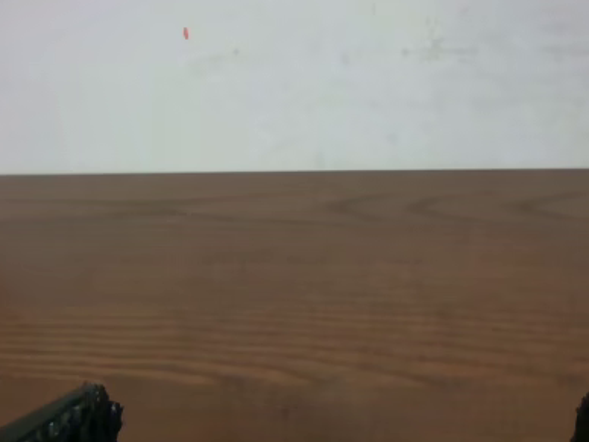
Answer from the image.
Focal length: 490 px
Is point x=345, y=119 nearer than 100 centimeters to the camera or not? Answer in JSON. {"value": true}
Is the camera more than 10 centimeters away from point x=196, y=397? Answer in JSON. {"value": true}
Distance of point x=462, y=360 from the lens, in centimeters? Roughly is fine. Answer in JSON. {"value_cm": 32}
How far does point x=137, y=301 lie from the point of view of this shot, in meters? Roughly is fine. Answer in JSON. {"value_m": 0.41}
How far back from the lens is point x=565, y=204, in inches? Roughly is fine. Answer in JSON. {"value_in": 20}
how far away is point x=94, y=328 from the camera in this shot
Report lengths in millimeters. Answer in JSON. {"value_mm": 387}
